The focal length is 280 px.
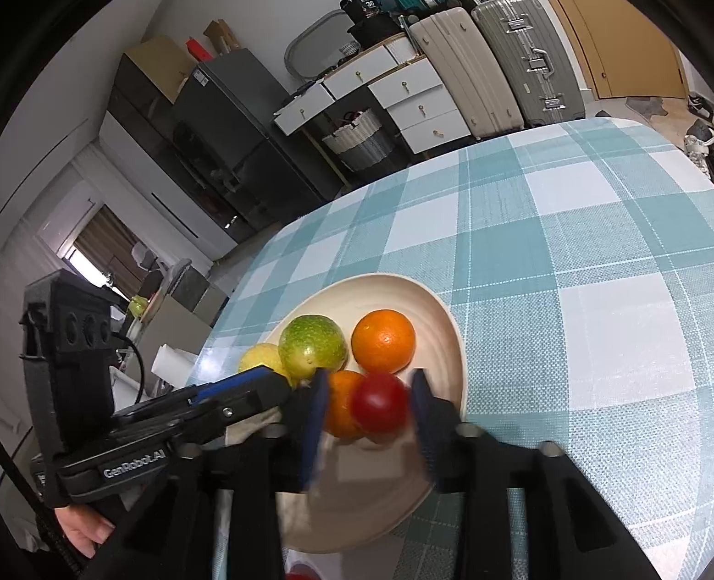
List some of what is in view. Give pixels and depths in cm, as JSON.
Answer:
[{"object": "red tomato-like fruit", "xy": [379, 402], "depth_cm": 11.7}]

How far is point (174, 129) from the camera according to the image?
5.479 ft

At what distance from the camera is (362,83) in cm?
114.3

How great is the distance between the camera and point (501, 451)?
6.0 cm

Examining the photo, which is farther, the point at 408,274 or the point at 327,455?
the point at 408,274

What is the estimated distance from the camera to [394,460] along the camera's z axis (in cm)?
13.1

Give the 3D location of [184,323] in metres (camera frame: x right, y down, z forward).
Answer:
(-0.762, 0.133, 1.065)

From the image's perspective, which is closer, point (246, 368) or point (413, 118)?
point (246, 368)

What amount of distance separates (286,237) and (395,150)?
4.253 ft

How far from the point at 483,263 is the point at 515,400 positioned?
10.4cm

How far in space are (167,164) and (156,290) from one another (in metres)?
1.362

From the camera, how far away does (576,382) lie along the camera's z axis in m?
0.101

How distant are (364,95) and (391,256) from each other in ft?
5.349

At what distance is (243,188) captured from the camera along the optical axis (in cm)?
207.8

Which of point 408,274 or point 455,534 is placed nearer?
point 455,534

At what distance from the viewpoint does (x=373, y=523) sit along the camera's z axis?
9.9 cm

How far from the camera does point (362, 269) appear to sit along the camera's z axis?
0.912ft

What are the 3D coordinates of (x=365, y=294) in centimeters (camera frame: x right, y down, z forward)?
(0.6, 0.4, 21.9)
